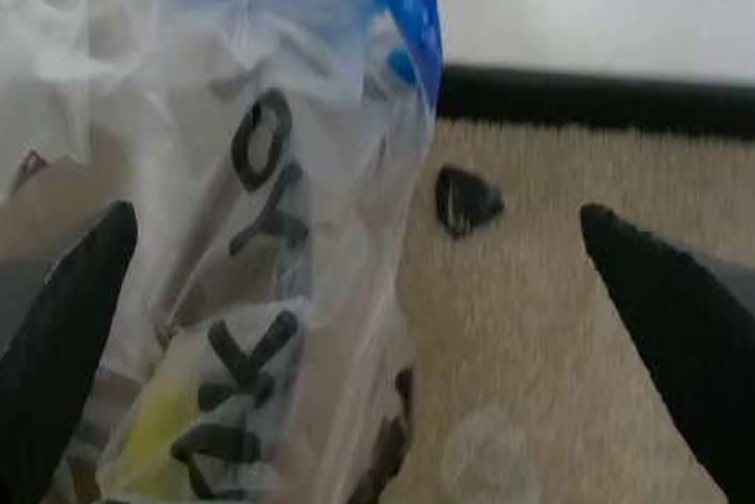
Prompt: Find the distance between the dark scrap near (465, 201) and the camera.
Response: 46.7 cm or so.

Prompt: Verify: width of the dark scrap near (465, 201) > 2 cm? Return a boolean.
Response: True

